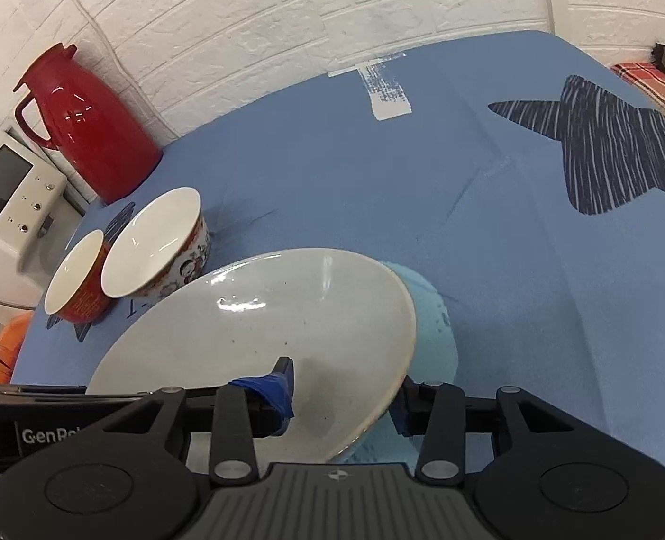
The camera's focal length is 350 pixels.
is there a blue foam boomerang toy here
No.
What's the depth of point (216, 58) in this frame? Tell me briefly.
17.8 in from the camera.
